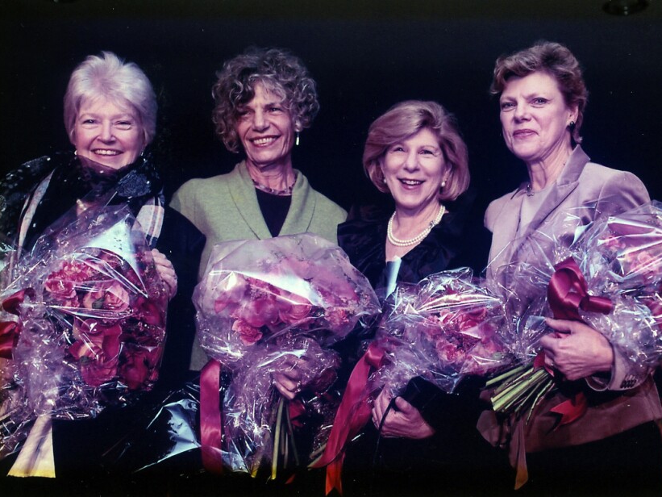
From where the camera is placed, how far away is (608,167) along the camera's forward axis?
2.27 metres

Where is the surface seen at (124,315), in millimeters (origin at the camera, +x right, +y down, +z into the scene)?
(-671, 219, 2137)

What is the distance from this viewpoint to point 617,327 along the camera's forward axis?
2019 mm

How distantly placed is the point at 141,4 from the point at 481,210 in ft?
4.77

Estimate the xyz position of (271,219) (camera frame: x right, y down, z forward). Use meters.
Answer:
(-0.21, -0.10, 2.33)

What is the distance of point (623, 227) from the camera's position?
82.7 inches

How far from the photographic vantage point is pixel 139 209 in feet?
7.63

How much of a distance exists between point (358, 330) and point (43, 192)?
1.23m

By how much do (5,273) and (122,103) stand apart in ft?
2.35

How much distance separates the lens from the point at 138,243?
223 cm

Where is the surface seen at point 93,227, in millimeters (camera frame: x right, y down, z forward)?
(-806, -70, 2230)

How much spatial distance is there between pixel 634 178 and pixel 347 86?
1.06 meters

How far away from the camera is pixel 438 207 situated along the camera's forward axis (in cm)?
229

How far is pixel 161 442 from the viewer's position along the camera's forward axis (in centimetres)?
223

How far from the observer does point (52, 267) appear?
218cm

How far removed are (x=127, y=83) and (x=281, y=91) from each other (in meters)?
0.56

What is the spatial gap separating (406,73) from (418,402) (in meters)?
1.16

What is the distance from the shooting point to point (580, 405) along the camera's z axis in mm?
2125
